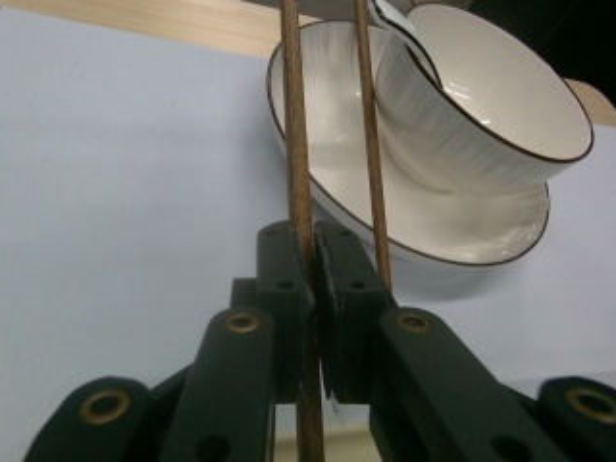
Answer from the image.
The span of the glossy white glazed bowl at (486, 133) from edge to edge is 9.8 cm.
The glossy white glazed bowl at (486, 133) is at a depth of 17.9 cm.
